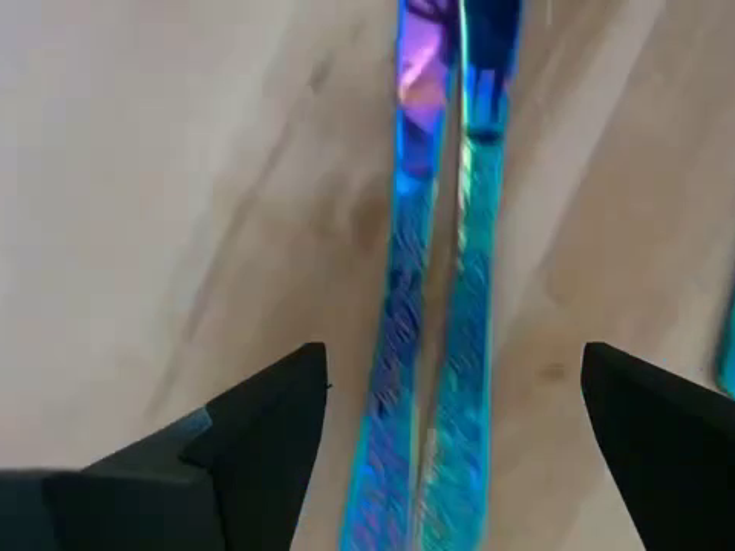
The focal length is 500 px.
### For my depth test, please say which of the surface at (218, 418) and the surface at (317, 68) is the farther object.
the surface at (317, 68)

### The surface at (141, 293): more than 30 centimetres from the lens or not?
nope

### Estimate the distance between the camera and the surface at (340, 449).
roughly 13.8 centimetres

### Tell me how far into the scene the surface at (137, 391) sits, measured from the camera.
roughly 13.6 centimetres

